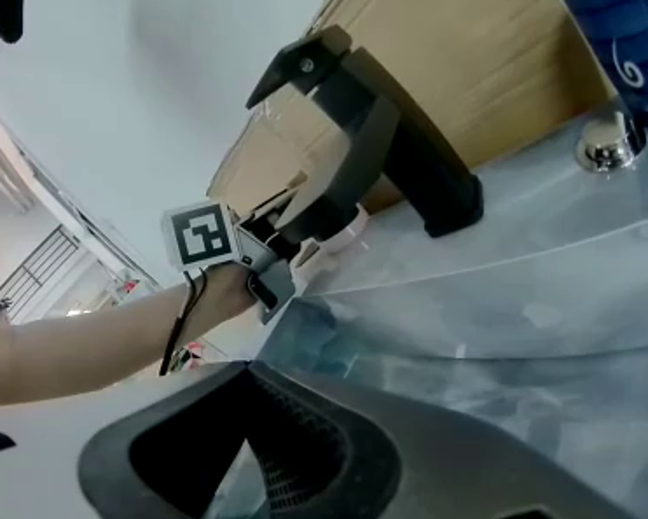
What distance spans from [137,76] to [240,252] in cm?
44.4

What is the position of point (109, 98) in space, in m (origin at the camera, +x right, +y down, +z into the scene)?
(-0.497, -0.390, 0.427)

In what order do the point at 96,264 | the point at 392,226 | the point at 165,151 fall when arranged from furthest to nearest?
the point at 96,264, the point at 165,151, the point at 392,226

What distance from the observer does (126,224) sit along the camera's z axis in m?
1.169

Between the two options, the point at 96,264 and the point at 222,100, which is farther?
the point at 96,264

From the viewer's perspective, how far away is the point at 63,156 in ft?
2.869

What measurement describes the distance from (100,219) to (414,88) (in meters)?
2.043

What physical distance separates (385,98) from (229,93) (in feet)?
0.954

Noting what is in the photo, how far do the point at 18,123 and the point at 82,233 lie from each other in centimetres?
420.6

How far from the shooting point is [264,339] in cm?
31.2

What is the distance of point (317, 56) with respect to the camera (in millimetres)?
134

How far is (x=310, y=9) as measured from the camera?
0.693 ft

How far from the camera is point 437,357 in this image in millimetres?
285

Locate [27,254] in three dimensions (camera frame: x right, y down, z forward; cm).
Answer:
(-661.8, 4.3, 362.5)

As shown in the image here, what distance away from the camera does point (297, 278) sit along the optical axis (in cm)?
37.1

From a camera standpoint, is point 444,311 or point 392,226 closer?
point 444,311

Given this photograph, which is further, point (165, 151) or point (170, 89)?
point (165, 151)

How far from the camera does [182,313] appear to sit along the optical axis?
0.258m

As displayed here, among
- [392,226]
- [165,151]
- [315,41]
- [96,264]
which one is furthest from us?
[96,264]

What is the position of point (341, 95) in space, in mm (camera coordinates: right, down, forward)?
(15, -104, 154)

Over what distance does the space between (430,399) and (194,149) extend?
555 millimetres

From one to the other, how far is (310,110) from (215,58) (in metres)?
0.168

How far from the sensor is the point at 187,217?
0.752 feet
